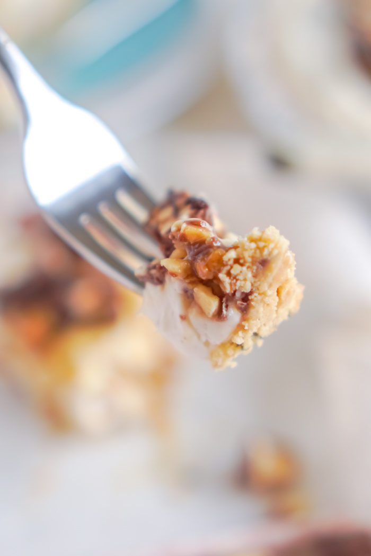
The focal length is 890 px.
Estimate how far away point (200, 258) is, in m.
0.182
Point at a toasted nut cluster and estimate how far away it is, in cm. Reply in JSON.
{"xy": [174, 214], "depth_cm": 20.7}
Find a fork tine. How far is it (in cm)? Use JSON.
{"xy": [99, 254], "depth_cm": 22.0}
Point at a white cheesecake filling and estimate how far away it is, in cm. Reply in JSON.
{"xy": [185, 318], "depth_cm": 19.4}
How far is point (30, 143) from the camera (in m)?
0.225
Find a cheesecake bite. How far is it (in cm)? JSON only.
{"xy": [217, 281], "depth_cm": 18.4}
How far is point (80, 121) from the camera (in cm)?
23.1
